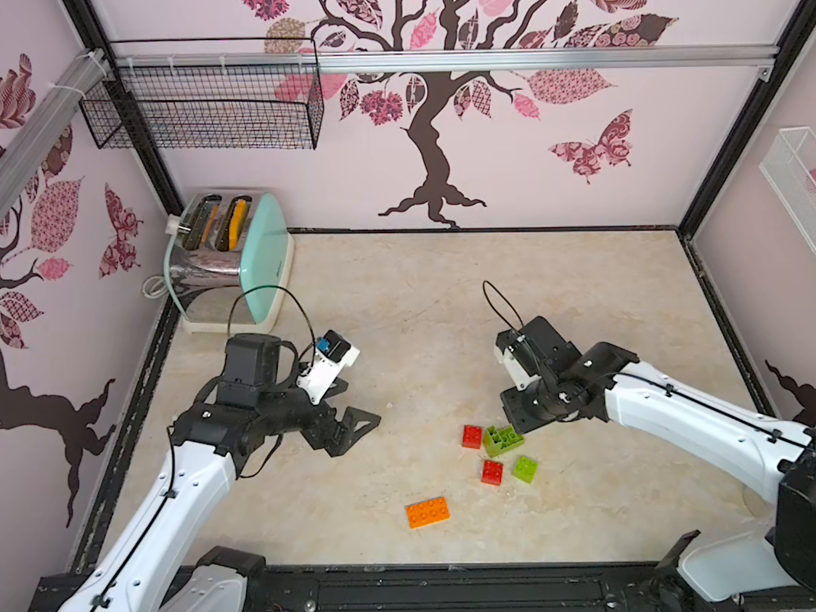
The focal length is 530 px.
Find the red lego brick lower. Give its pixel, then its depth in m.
(493, 472), 0.859 m
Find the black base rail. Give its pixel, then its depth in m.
(677, 602), 0.652 m
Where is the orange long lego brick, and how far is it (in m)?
(428, 512), 0.830 m
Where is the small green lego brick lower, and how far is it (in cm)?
(526, 469), 86.6 cm
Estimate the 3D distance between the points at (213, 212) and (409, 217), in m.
0.44
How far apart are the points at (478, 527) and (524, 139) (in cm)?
74.6
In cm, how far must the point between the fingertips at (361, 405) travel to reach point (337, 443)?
10.1
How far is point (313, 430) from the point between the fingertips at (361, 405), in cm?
10.2
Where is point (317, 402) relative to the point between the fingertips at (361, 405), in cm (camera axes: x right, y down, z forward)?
-4.8, -2.5, -9.1
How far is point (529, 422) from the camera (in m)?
0.75
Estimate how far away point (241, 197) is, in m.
1.03
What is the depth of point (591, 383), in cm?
58.5
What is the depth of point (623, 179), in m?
1.18
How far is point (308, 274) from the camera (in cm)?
116.1
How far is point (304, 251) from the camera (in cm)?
119.9
